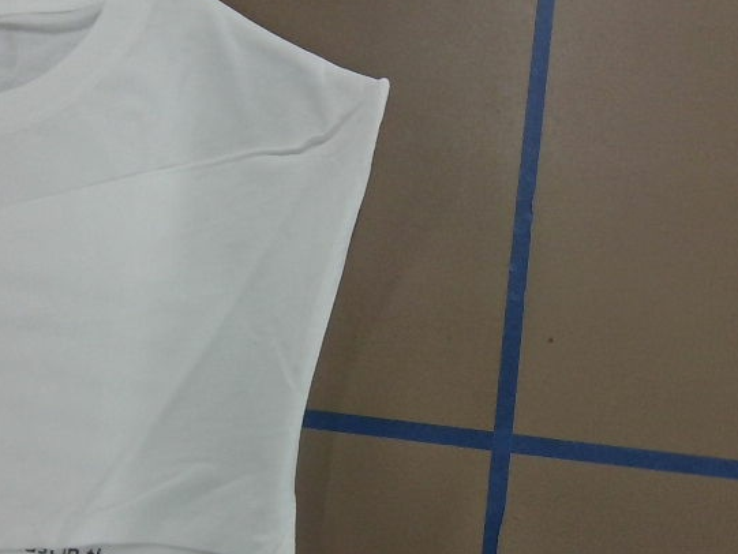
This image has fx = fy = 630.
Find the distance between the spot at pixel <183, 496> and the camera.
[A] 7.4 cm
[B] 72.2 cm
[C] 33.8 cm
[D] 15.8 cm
[C] 33.8 cm

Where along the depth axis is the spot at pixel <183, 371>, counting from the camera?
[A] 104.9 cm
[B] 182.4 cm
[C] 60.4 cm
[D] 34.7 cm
[D] 34.7 cm

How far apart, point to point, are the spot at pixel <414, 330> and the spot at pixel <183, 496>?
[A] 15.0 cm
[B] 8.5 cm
[A] 15.0 cm

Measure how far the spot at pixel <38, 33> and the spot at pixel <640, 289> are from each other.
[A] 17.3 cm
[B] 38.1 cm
[B] 38.1 cm

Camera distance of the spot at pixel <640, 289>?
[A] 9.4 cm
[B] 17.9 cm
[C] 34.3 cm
[C] 34.3 cm

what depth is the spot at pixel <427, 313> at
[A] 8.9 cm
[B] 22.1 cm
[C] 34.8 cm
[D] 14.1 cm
[C] 34.8 cm

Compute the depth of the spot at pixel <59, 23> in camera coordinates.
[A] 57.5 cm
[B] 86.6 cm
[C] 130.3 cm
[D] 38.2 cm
[D] 38.2 cm

